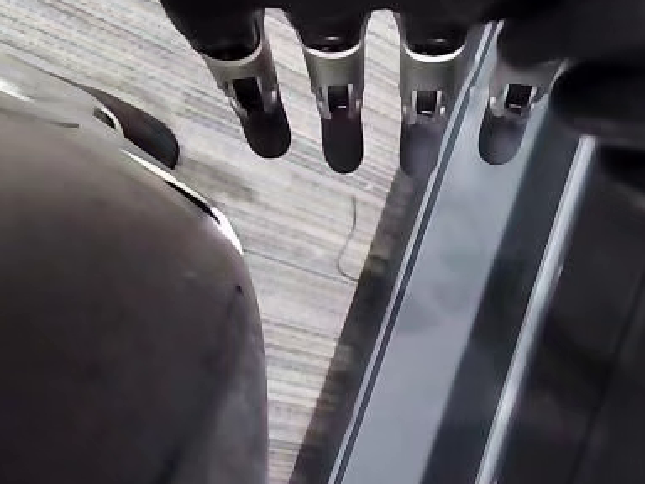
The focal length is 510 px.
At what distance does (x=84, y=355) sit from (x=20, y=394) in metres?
0.02

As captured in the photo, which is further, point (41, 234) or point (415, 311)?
point (415, 311)

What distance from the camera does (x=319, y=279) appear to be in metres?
0.65

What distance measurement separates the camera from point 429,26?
10.8cm

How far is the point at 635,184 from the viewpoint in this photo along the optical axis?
0.07m

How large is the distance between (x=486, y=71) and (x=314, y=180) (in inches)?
9.16

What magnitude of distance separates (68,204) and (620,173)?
5.06 inches

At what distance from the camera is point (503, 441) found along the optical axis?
0.55 metres

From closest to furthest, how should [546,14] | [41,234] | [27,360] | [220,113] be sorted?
[546,14]
[27,360]
[41,234]
[220,113]

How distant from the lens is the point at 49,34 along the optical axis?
564 millimetres

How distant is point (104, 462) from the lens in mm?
89

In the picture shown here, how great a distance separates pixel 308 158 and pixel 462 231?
211 millimetres

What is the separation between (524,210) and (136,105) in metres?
0.43

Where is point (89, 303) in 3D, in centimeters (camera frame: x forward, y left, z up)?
(11.7, 4.8, -1.3)

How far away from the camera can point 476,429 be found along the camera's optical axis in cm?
54.8

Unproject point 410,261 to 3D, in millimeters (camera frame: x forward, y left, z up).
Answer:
(531, -94, -20)

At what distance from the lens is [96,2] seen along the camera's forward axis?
22.52 inches

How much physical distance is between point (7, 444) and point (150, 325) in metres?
0.05

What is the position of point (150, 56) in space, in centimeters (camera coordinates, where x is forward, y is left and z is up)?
(58.7, 17.3, 19.0)

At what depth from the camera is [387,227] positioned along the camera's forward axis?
0.66 m

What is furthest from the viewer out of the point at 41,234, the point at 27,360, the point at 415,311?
the point at 415,311

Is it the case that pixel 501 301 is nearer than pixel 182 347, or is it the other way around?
pixel 182 347

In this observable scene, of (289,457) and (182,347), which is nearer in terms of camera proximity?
(182,347)
